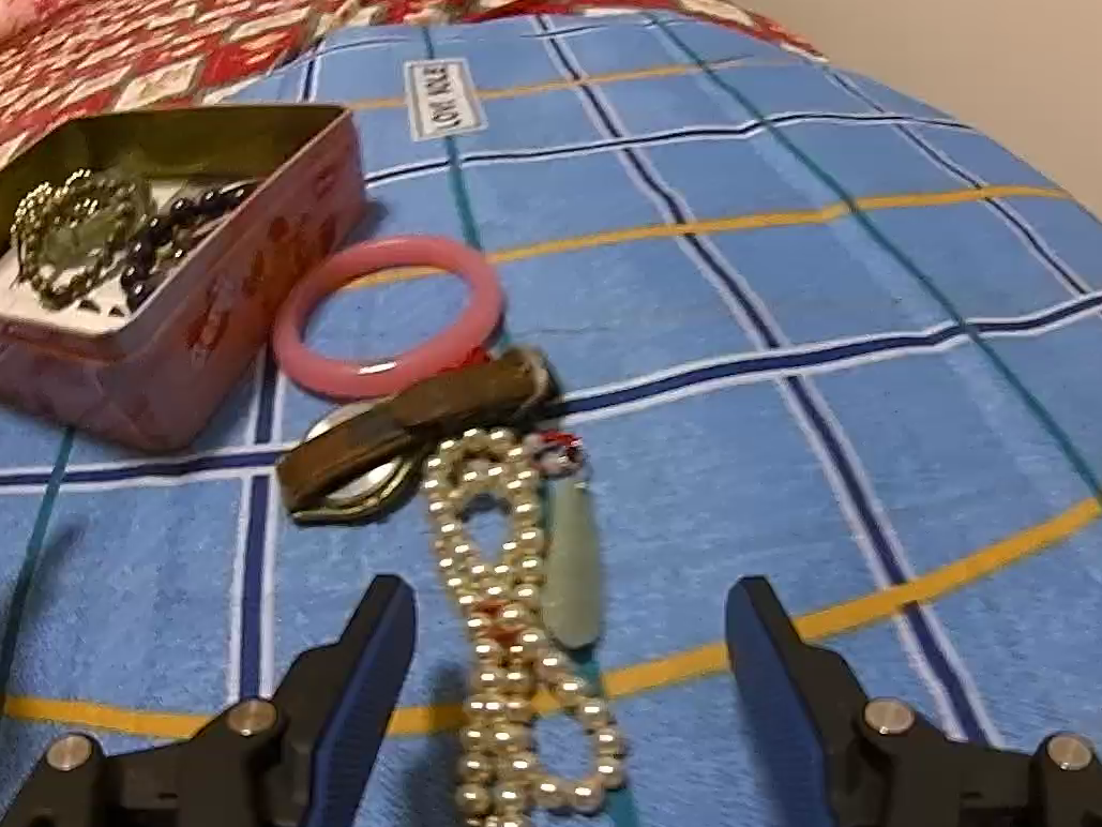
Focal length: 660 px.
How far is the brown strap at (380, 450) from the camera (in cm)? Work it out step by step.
Physical size: about 7.8 cm
Edges: (285, 505), (545, 358)
Apparent size = sqrt((545 - 285)^2 + (505 - 358)^2) = 299 px
Depth = focal length * physical size / apparent size = 660 * 7.8 / 299 = 17.2 cm
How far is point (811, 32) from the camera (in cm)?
137.7
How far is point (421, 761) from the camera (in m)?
0.119
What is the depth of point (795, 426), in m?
0.174
